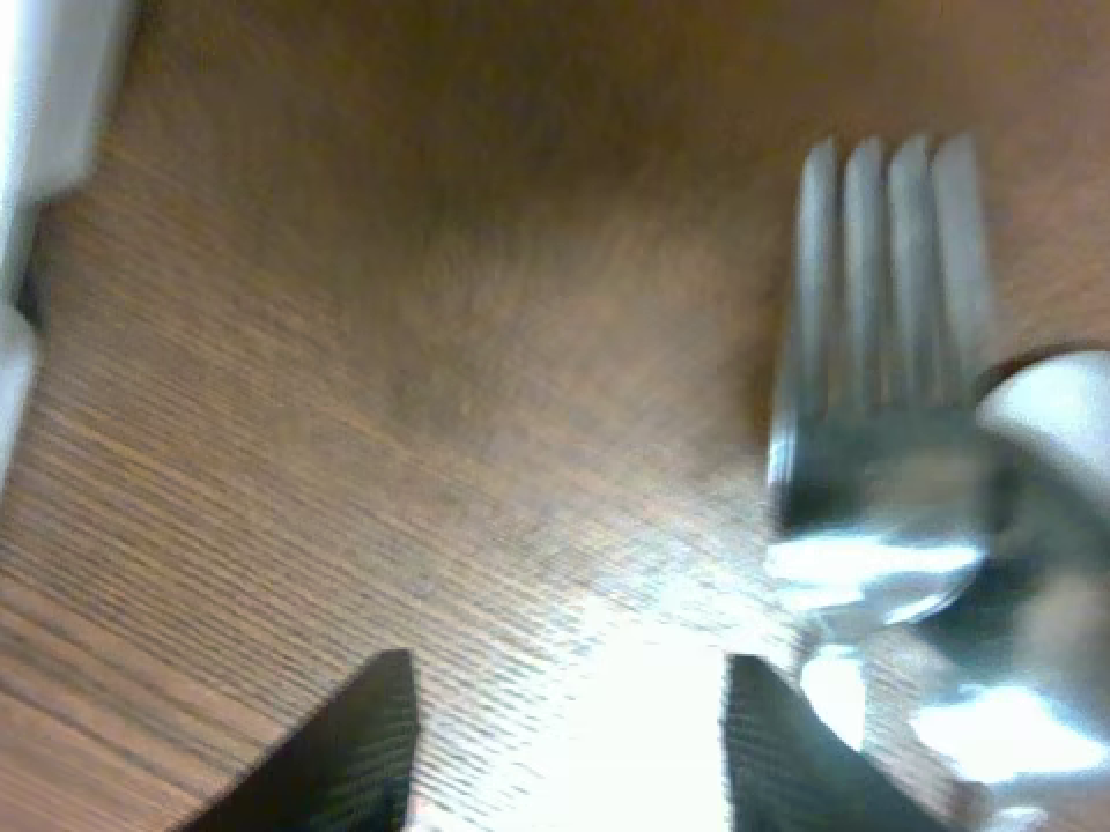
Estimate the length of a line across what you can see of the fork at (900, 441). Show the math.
True size ≈ 3.0 cm
Edges: (773, 437), (990, 445)
Size in pixels = √((990 - 773)² + (445 - 437)²) = 217 px
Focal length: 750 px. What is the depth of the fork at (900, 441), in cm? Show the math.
Depth = focal length × true size / size in pixels = 750 × 3.0 / 217 = 10.4 cm
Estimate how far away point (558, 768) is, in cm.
13.9
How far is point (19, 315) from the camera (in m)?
0.118
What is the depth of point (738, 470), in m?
0.116
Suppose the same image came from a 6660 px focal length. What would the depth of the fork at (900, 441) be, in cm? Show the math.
Depth = focal length × true size / size in pixels = 6660 × 3.0 / 217 = 92.1 cm
